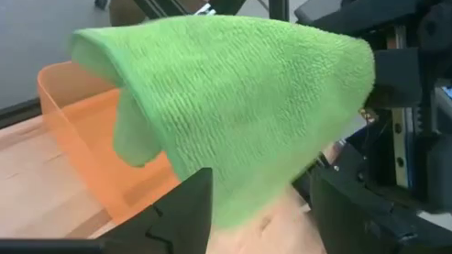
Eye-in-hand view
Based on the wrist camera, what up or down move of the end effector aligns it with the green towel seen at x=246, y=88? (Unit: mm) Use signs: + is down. -25
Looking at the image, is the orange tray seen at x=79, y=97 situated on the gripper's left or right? left
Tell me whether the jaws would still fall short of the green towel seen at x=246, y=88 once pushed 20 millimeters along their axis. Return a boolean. true
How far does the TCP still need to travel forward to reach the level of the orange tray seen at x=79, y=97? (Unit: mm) 252
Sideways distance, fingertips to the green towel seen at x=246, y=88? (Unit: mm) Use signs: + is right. -5
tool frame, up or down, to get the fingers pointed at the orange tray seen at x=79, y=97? down
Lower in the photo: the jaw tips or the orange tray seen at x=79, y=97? the jaw tips
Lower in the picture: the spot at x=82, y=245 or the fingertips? the spot at x=82, y=245
